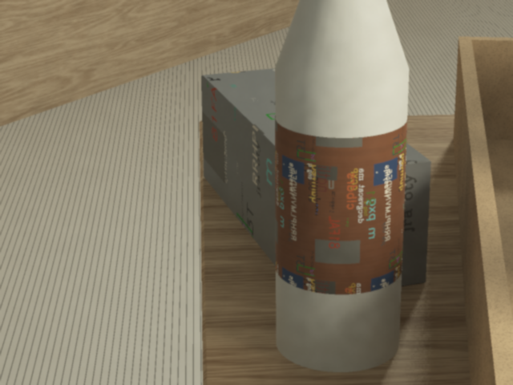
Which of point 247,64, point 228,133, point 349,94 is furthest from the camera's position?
point 247,64

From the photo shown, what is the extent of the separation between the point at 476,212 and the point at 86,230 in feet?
7.748

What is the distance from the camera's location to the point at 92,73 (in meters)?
3.890

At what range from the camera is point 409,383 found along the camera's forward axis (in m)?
0.567

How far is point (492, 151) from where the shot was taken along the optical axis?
856 millimetres

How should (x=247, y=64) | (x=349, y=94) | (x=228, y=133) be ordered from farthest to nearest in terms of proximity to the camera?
(x=247, y=64) > (x=228, y=133) > (x=349, y=94)

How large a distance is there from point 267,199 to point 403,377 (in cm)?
15.4

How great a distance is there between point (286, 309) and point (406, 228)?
10.2 cm

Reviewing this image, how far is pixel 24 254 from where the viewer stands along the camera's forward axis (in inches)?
108.29

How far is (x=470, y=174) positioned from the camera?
639 mm

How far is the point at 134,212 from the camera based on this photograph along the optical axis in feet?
9.778

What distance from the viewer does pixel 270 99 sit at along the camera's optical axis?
0.744 metres

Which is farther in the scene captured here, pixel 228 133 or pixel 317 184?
pixel 228 133

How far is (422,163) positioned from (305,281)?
11.2 cm

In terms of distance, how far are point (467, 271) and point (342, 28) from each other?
16.4 centimetres

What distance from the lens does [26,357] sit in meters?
2.309

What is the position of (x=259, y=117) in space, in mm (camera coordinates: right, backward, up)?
(2, -711, 43)

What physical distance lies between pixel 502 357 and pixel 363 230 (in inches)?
5.15

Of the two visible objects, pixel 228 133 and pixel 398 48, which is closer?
pixel 398 48

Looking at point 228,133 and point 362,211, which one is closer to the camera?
point 362,211

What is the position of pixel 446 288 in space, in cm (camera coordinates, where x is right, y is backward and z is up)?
(10.2, -66.1, -5.1)

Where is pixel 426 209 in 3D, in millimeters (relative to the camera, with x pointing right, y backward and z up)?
(89, -650, -9)

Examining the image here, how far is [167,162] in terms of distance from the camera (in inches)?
130.33
